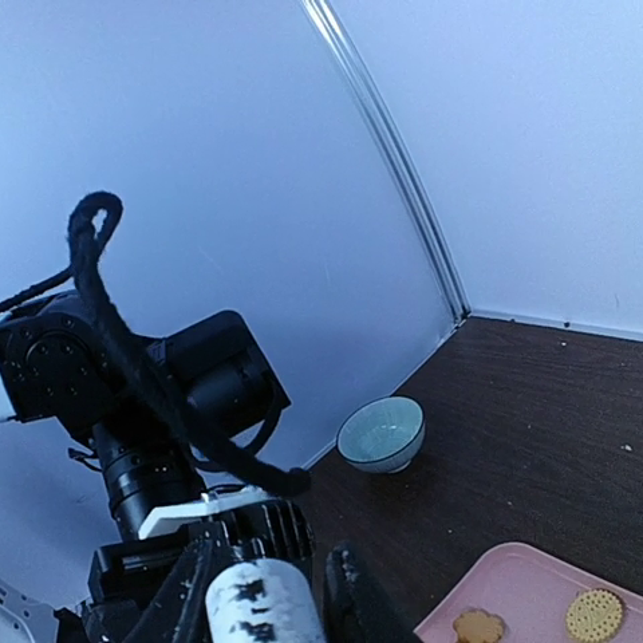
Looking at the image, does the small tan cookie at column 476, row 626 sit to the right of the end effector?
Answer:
yes
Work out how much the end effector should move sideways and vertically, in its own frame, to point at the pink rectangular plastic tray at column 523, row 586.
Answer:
8.8 in to the right, then 9.8 in down
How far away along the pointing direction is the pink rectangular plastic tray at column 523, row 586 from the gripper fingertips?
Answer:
roughly 4.9 in
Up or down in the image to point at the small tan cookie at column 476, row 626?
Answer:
down
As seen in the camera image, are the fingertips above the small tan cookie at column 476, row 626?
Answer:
yes
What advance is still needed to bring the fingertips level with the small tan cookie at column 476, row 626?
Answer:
roughly 3.9 in
